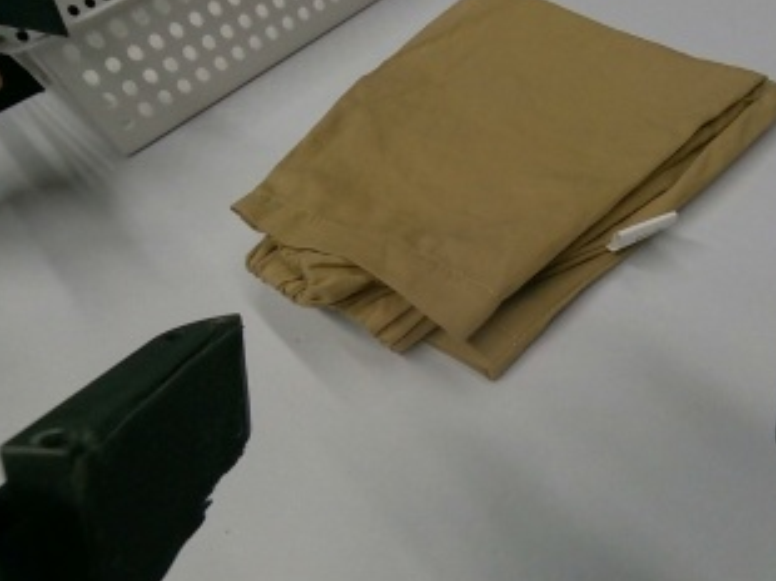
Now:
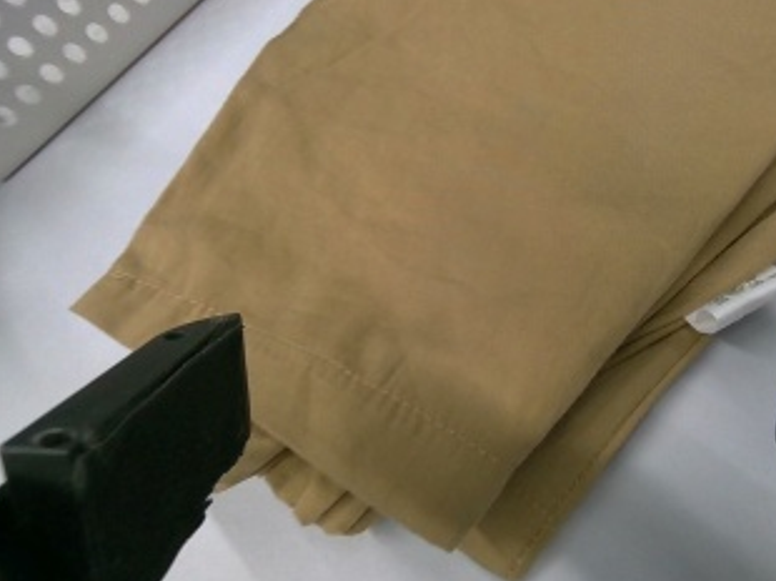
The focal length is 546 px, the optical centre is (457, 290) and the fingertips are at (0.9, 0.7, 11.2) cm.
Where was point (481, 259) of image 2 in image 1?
[490, 205]
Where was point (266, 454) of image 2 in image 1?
[355, 288]
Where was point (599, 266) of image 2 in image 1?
[558, 207]
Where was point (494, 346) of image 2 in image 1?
[494, 241]
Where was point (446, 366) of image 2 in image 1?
[467, 248]
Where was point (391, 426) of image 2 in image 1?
[434, 273]
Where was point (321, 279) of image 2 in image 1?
[389, 209]
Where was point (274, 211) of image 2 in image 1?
[359, 172]
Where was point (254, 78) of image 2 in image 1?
[350, 97]
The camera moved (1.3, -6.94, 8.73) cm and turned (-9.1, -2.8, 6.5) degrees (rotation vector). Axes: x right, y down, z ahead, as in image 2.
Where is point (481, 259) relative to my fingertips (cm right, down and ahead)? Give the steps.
Same point in image 1: (490, 205)
Lens distortion: small
Without the rotation = (490, 205) rotated by (9.1, 2.8, -6.5) degrees = (503, 108)
Parallax in y = 108 - 259 = -151 px
Pixels from centre = 108 - 290 = -182 px
Depth = (focal length * move down - pixels from centre * move ahead) / parallax = (546 * (-6.94) - (-182) * 8.73) / (-151) = (-3789.24 - (-1588.86)) / (-151) = -2200.38 / (-151) = 14.6 cm
Right of the camera = (x - centre x) * depth / focal length = (481 - 457) * 14.6 / 546 = 0.6 cm
Down from the camera = (y - centre y) * depth / focal length = (259 - 290) * 14.6 / 546 = -0.8 cm
From the fingertips = (right, down, depth) - fingertips = (0.6, -0.8, 14.6) - (0.9, 0.7, 11.2) = (-0.3, -1.5, 3.4) cm
Would closing now pinch that exact spot? no
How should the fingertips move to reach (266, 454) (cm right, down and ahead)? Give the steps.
Same point in image 1: (355, 288)
Lens distortion: small
Without the rotation = (355, 288) rotated by (9.1, 2.8, -6.5) degrees = (377, 211)
Parallax in y = 211 - 454 = -243 px
Pixels from centre = 211 - 290 = -79 px
Depth = (focal length * move down - pixels from centre * move ahead) / parallax = (546 * (-6.94) - (-79) * 8.73) / (-243) = (-3789.24 - (-689.67)) / (-243) = -3099.57 / (-243) = 12.8 cm
Right of the camera = (x - centre x) * depth / focal length = (266 - 457) * 12.8 / 546 = -4.5 cm
Down from the camera = (y - centre y) * depth / focal length = (454 - 290) * 12.8 / 546 = 3.8 cm
From the fingertips = (right, down, depth) - fingertips = (-4.5, 3.8, 12.8) - (0.9, 0.7, 11.2) = (-5.4, 3.1, 1.6) cm
Would closing now pinch that exact spot? no
